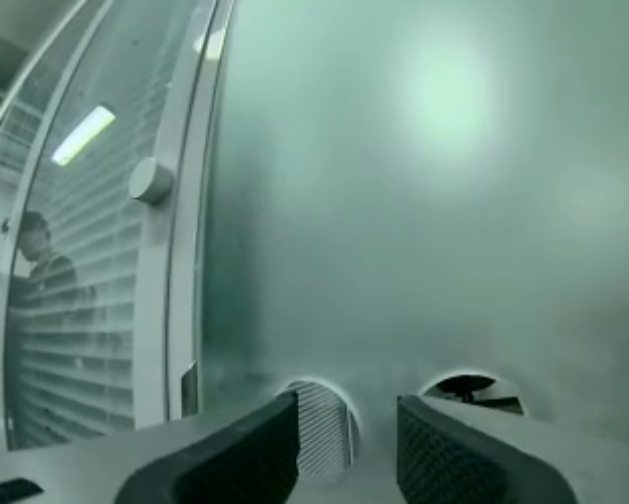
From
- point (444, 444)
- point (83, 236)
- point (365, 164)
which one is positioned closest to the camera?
point (444, 444)

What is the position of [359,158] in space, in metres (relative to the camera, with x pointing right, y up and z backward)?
(0.023, 0.048, -0.150)

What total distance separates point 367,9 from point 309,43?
48 mm

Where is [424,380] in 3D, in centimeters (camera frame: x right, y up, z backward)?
(4.4, -5.2, -11.3)

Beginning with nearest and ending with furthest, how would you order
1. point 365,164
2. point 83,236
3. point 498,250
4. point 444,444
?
point 444,444 < point 498,250 < point 365,164 < point 83,236

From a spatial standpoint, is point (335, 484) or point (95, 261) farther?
point (95, 261)

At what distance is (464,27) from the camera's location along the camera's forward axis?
140 mm

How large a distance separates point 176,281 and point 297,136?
0.111 metres

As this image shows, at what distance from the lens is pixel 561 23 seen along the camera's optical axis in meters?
0.114

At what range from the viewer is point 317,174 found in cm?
15.9

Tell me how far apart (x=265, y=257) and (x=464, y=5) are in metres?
0.197

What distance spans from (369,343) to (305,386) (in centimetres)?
3.7

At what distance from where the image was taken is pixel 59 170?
1.166 ft

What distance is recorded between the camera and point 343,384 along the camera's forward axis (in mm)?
127

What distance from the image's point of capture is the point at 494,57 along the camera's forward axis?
128mm

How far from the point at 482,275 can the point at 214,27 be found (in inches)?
11.90

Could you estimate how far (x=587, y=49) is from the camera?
105mm

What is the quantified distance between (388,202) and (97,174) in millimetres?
310

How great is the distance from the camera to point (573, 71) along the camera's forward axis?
0.108m

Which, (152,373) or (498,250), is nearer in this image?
(498,250)

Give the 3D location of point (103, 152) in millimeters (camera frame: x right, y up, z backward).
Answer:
(-233, 108, -291)

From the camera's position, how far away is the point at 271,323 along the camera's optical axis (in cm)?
15.0

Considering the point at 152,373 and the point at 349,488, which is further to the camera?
the point at 152,373
